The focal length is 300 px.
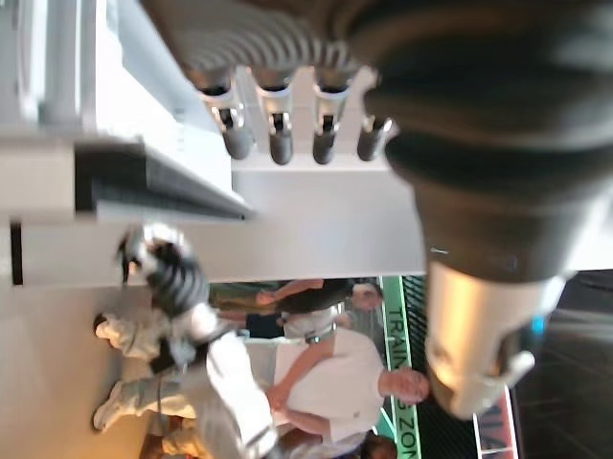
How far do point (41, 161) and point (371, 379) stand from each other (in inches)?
51.97

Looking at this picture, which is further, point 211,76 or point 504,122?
point 211,76

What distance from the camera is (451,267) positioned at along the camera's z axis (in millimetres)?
75

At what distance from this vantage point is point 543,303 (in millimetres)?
72

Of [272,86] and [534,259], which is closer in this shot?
[534,259]

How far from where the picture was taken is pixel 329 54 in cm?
7.1

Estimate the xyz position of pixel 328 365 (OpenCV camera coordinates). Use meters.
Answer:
(0.069, 0.516, 1.269)

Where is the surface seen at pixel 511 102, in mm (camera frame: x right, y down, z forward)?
(32, -23, 48)

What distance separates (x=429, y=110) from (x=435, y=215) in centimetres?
2.3

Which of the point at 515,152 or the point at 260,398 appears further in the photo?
the point at 260,398

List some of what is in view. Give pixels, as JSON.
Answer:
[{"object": "person", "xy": [330, 383]}]

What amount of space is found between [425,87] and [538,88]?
0.017 metres

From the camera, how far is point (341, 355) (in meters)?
1.273

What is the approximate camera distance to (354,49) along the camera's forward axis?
0.199 ft

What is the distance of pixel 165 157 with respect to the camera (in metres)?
0.121

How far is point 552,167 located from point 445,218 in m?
0.020

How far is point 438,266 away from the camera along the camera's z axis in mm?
78

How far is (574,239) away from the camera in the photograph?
0.196ft
